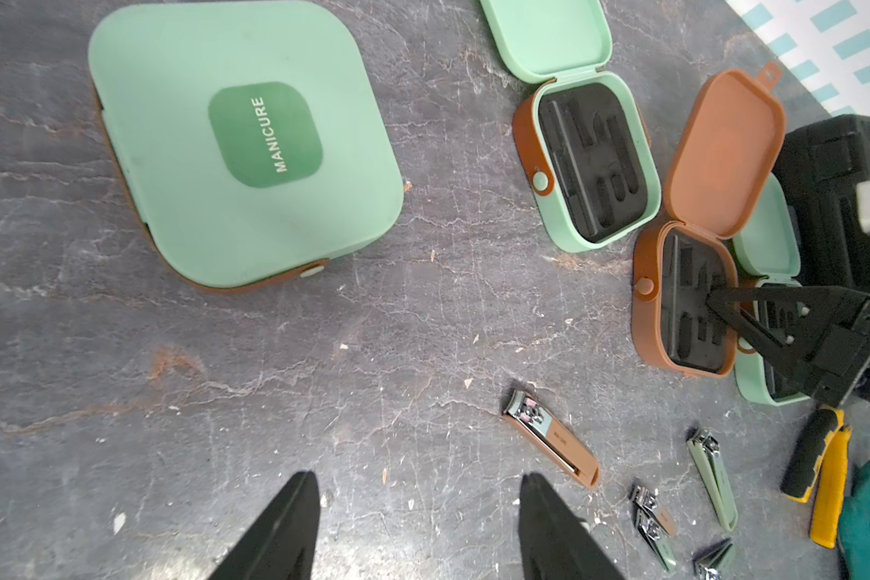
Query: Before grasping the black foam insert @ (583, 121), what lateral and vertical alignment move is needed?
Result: 11.9 cm to the right; 7.0 cm up
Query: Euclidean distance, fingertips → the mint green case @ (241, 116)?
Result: Approx. 14.7 cm
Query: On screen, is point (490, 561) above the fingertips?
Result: No
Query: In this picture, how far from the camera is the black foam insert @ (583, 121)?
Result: Approx. 25.9 cm
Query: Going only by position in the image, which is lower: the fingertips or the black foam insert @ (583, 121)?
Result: The fingertips
